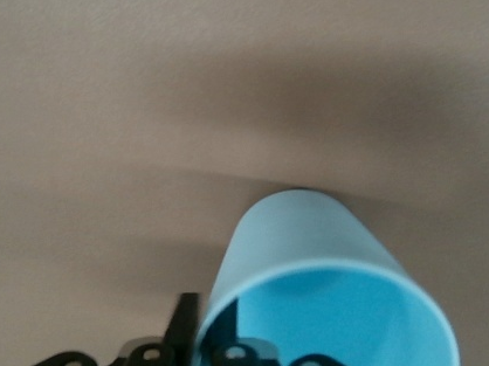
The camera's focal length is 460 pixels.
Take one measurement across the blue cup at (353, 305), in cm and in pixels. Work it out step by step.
True span ≈ 7.3 cm
Edge pixels: (206, 310), (435, 303)
Span in the image = √((435 - 206)² + (310 - 303)²) = 229 px
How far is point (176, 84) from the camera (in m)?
0.192
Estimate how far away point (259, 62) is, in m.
0.187
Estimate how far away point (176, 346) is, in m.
0.126
